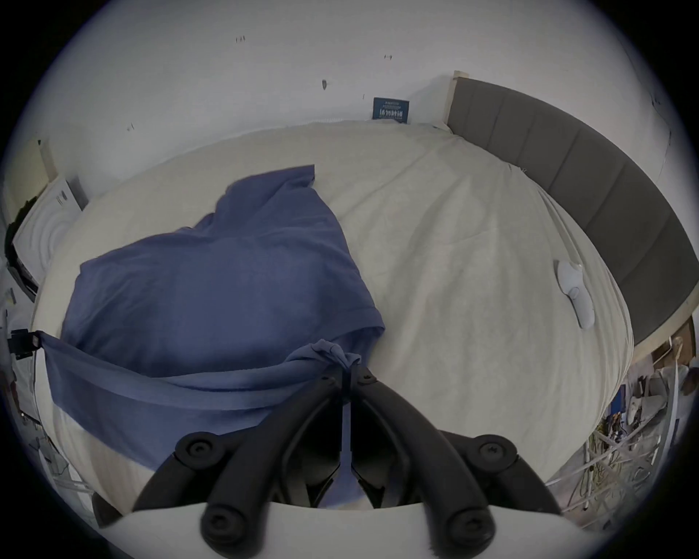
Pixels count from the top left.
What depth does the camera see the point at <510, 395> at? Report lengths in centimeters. Roughly 15.0 centimeters.
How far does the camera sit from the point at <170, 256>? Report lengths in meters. Roughly 0.220 meters.
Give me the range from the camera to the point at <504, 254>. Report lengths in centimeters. Roughly 25.7 centimeters.
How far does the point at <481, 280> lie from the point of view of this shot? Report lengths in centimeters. Roughly 22.9 centimeters.
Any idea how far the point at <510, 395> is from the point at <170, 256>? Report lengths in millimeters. Roughly 453 millimeters.
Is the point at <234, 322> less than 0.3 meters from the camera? Yes.
